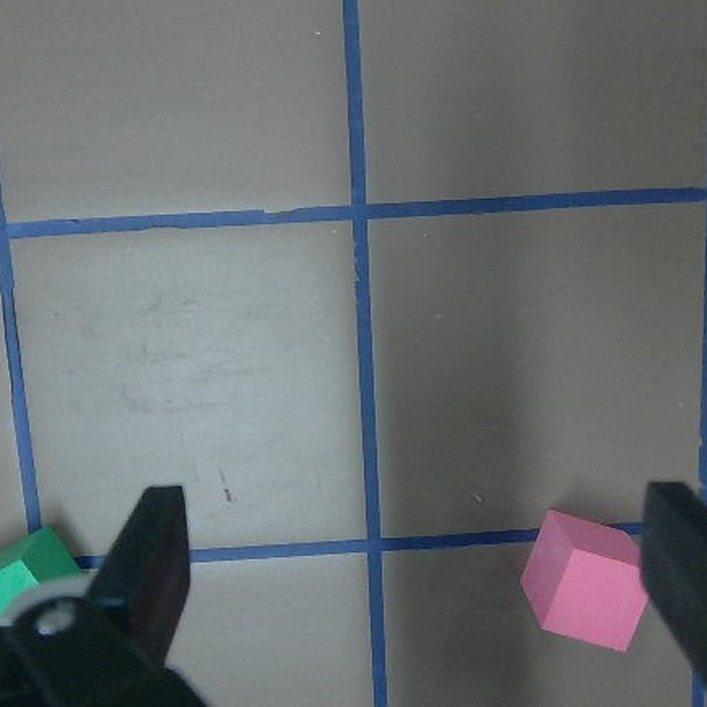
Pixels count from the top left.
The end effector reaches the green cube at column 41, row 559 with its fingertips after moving 23.0 cm left, 19.3 cm down and 30.8 cm forward.
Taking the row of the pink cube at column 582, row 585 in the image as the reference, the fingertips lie above it.
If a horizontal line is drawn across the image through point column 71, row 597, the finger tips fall above it.
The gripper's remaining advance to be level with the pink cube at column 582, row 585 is 29.7 cm.
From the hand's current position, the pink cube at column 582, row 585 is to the right.
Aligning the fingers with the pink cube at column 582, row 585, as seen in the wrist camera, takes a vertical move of 20.0 cm down.
